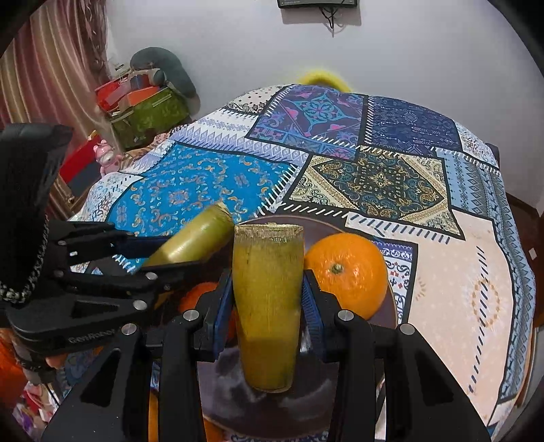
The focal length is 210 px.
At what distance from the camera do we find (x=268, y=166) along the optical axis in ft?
1.04

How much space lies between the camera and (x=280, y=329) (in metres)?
0.10

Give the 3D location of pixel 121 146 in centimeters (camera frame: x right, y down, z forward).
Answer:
(-113.3, -62.4, 128.2)

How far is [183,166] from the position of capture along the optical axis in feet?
1.06

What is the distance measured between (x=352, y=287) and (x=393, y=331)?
0.05 metres

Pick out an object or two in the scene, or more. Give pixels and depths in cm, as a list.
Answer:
- orange (347, 272): 12.0 cm

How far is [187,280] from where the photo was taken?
0.14 m

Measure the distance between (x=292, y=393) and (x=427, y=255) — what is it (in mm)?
184

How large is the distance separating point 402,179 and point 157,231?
0.36 metres

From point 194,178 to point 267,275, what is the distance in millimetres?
254

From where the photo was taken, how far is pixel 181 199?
0.28 meters

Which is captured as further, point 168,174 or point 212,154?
point 212,154

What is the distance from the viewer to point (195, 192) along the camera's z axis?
0.28 m

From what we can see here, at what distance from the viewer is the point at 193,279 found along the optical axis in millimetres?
145

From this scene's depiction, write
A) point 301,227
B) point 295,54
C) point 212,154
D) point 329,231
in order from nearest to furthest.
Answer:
point 301,227, point 329,231, point 212,154, point 295,54

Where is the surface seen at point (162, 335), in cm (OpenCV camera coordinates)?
(-4.2, 4.4, 6.9)

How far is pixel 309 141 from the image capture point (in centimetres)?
35.0

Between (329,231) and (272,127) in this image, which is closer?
(329,231)
